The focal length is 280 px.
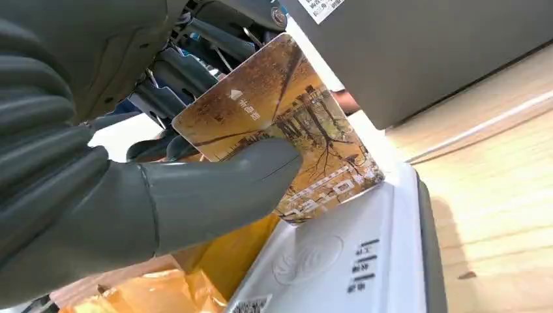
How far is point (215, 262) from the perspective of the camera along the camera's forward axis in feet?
0.46

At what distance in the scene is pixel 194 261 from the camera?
0.13 m

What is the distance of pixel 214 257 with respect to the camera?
142 millimetres

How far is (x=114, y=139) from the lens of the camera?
1.731 ft
